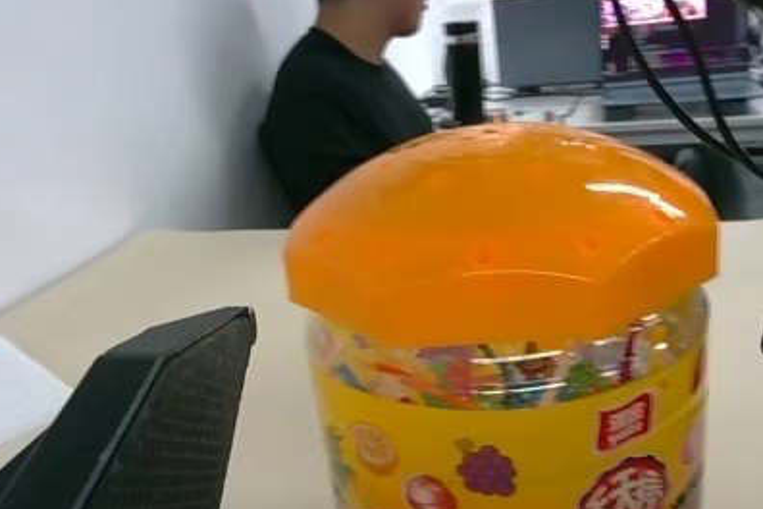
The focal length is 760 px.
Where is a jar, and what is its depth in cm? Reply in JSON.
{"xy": [511, 444], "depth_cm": 21.2}
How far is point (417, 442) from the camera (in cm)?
22.0
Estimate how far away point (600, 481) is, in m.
0.219
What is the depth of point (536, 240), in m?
0.200
